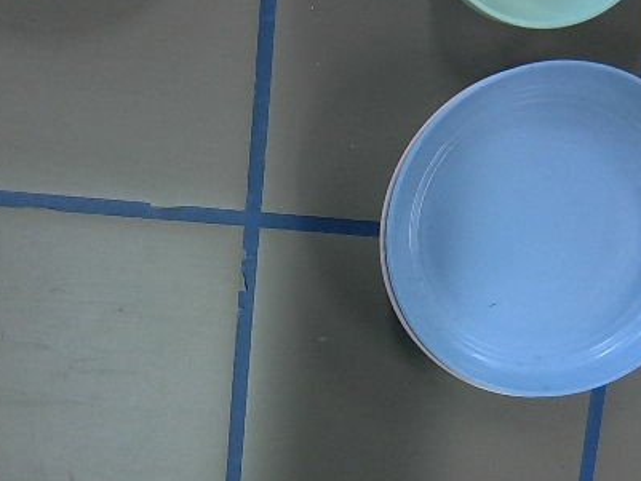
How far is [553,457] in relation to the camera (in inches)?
19.73

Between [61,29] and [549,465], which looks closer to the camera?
[61,29]

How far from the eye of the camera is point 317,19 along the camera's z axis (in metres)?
0.47

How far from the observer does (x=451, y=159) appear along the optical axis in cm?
47.1

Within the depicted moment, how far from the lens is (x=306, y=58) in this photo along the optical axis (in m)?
0.47

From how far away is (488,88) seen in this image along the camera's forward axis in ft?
1.47

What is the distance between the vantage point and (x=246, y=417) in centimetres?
48.7

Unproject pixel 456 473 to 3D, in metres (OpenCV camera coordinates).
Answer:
(0.093, 0.160, 0.498)

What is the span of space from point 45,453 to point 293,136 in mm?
263

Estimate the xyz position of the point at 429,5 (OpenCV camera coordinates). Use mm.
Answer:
(68, -146, 472)

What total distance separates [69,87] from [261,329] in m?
0.19

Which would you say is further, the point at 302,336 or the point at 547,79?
the point at 302,336

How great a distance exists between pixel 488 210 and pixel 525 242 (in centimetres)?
3.3

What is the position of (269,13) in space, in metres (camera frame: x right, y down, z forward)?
(-0.031, -0.139, 0.468)

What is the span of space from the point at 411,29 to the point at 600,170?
15.0cm

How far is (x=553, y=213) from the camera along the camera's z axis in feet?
1.58

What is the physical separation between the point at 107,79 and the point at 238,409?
0.23 metres

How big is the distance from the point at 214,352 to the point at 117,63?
0.627ft

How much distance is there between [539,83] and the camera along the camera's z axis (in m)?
0.46

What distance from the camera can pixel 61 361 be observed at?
47.8cm

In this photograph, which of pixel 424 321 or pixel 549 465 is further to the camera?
pixel 549 465
